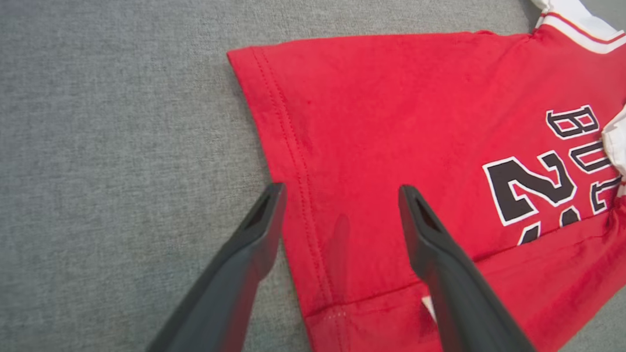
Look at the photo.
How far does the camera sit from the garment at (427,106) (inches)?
7.3 in

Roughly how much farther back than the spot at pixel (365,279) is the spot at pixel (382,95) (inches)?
1.1 in

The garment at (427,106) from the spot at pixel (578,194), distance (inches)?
5.6 in

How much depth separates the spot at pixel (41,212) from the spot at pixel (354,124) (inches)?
1.7 in

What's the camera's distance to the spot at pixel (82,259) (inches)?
4.9 in

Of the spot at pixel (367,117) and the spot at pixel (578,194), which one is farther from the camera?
the spot at pixel (578,194)

